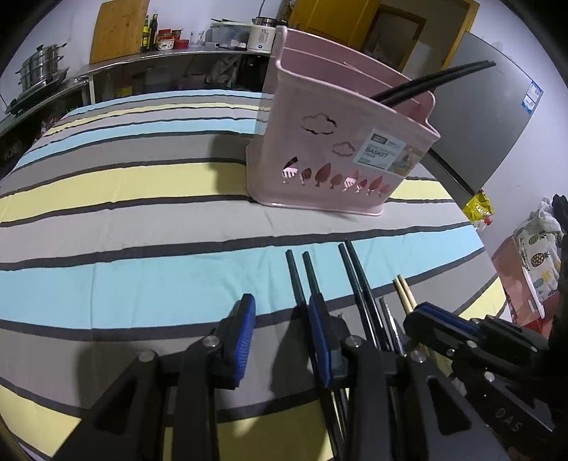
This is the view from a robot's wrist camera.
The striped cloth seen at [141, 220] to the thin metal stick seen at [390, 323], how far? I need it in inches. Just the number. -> 7.8
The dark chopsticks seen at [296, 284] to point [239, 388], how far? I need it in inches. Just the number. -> 2.9
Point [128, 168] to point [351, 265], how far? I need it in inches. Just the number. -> 8.5
